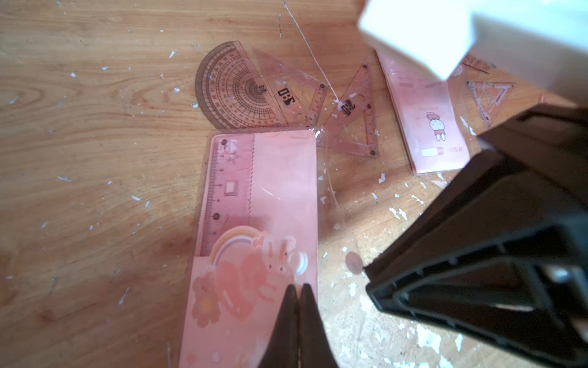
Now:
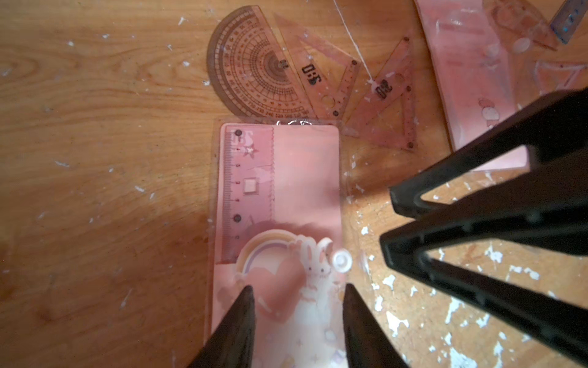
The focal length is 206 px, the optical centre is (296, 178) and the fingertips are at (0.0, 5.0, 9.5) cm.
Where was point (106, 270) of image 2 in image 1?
[105, 271]
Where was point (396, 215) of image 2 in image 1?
[364, 212]
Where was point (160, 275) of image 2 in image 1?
[155, 274]
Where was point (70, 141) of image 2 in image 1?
[72, 159]
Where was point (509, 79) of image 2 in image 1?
[449, 97]
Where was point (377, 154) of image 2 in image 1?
[345, 161]
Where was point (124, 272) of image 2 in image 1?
[122, 273]
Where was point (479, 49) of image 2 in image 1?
[424, 73]
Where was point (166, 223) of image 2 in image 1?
[160, 227]
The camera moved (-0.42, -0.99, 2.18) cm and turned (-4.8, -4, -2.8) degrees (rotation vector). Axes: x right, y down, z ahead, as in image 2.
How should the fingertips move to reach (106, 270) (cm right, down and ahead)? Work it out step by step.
Same point in image 1: (105, 271)
Lens distortion: small
Without the rotation = (105, 271) rotated by (4.8, 4, 2.8) degrees = (132, 238)
Shift in y = 238 - 270 = -32 px
Pixels from centre = 238 - 178 = 60 px
Depth = (focal length × move down - pixels from centre × move ahead) / shift = (206 × (-0.99) - 60 × 2.18) / (-32) = (-203.94 - 130.8) / (-32) = -334.74 / (-32) = 10.5 cm
Right of the camera ≈ -9.7 cm
Down from the camera ≈ 4.4 cm
From the fingertips = (right, down, depth) - fingertips = (-9.7, 4.4, 10.5) - (0.0, 5.0, 9.5) = (-9.7, -0.6, 1.0) cm
Is that point where the fingertips would close? no
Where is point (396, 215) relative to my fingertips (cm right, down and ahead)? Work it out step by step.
Same point in image 1: (364, 212)
Lens distortion: small
Without the rotation = (364, 212) rotated by (4.8, 4, 2.8) degrees = (378, 199)
Shift in x = 378 - 396 = -18 px
Pixels from centre = 378 - 296 = 82 px
Depth = (focal length × move right - pixels from centre × move ahead) / shift = (206 × (-0.42) - 82 × 2.18) / (-18) = (-86.52 - 178.76) / (-18) = -265.28 / (-18) = 14.7 cm
Right of the camera ≈ 7.2 cm
Down from the camera ≈ 2.5 cm
From the fingertips = (right, down, depth) - fingertips = (7.2, 2.5, 14.7) - (0.0, 5.0, 9.5) = (7.2, -2.5, 5.2) cm
Is that point where the fingertips would close? no
